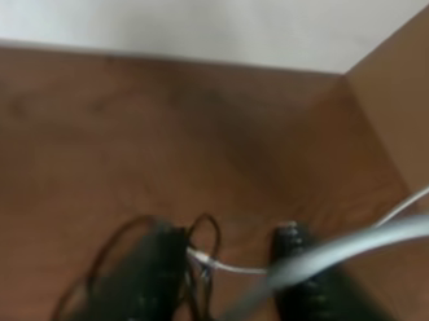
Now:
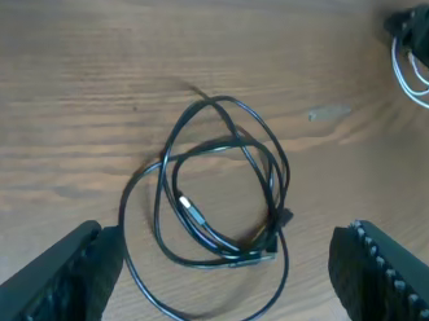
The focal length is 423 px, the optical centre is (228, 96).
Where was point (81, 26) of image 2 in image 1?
[14, 169]
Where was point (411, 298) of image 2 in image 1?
on the gripper
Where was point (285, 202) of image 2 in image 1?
[210, 311]
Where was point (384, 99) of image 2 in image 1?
[297, 204]
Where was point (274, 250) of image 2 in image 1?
out of view
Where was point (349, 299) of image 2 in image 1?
on the gripper
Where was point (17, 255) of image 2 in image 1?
out of view
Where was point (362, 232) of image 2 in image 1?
on the gripper
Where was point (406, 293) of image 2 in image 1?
on the gripper
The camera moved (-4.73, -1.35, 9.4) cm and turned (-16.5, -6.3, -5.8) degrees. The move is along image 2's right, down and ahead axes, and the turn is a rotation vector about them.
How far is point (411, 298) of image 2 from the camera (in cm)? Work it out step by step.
Match in image 1: it moves with the camera, so can't triangulate
Depth ≈ 6.4 cm
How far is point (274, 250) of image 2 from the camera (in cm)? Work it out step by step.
Match in image 1: out of view, so can't triangulate
Depth ≈ 45.1 cm
